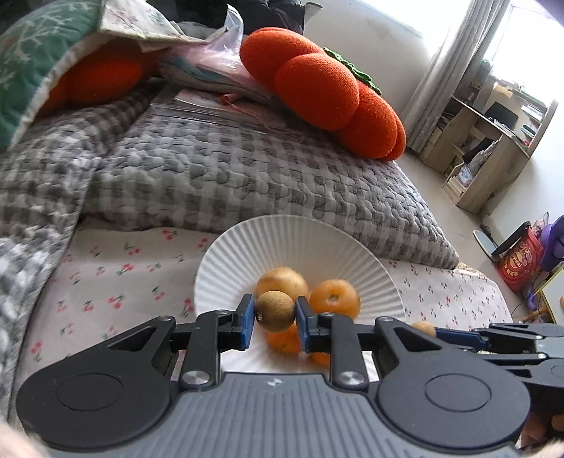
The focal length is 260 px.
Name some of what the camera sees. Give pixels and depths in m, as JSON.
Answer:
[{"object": "small brown round fruit", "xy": [275, 310], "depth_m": 0.135}, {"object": "white ribbed plate", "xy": [300, 240], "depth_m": 0.292}]

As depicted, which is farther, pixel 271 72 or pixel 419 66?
pixel 419 66

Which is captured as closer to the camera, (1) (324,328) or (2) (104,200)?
(1) (324,328)

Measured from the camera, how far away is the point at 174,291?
240 mm

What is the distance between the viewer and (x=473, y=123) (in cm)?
166.2

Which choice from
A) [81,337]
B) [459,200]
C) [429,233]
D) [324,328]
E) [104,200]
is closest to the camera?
[324,328]

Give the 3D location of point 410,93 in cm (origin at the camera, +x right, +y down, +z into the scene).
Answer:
(121.2, -130.7, 182.4)

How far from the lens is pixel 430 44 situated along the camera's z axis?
1470 mm

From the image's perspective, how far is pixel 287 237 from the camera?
0.945ft

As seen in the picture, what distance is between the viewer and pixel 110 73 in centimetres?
29.5

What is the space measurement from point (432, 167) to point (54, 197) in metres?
2.577

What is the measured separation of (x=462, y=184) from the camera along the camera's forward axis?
1.588 meters

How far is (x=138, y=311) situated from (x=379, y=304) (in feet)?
0.800

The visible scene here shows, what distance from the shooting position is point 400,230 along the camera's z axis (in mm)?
354

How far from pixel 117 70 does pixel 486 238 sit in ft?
6.828

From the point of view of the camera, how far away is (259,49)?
327 mm

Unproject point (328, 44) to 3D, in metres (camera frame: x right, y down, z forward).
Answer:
(0.432, -1.568, 1.635)

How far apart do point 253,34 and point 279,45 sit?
0.195 feet
